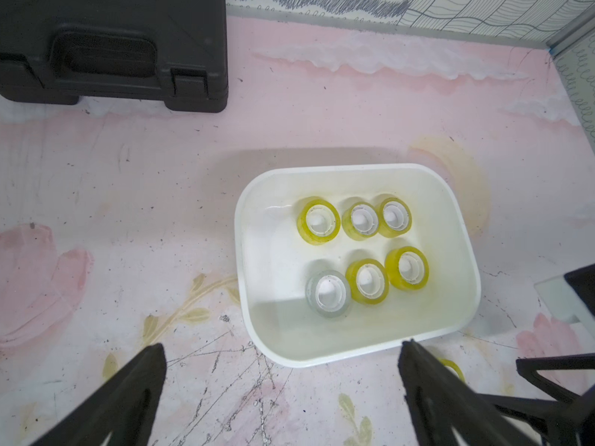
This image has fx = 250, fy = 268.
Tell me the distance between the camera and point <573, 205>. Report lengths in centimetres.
About 43.4 cm from the camera.
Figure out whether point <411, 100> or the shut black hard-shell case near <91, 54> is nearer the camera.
That's the shut black hard-shell case near <91, 54>.
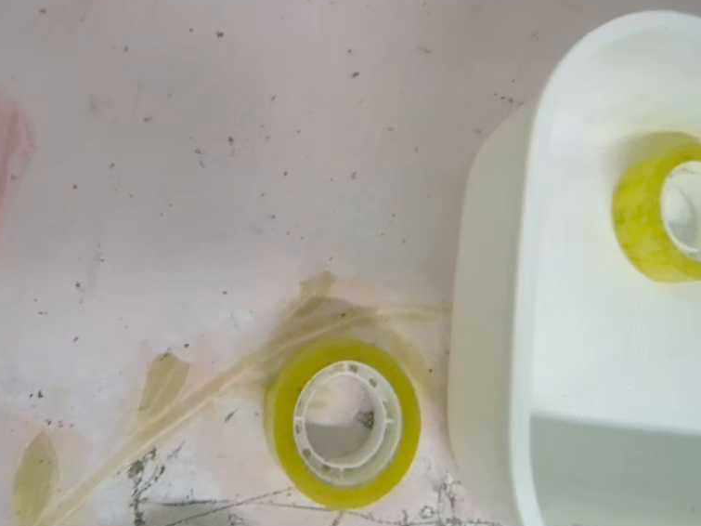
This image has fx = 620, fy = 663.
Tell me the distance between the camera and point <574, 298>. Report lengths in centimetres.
About 24.3 cm from the camera.
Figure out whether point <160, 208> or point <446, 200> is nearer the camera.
That's point <160, 208>.
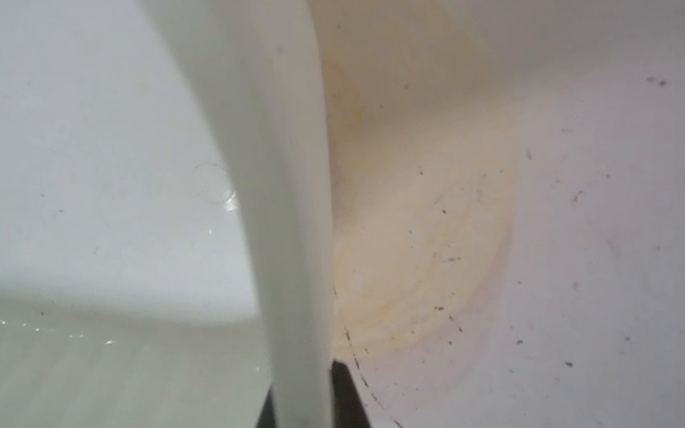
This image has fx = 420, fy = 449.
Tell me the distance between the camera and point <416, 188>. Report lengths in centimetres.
About 15.3 cm from the camera.
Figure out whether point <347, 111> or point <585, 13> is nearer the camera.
That's point <585, 13>.
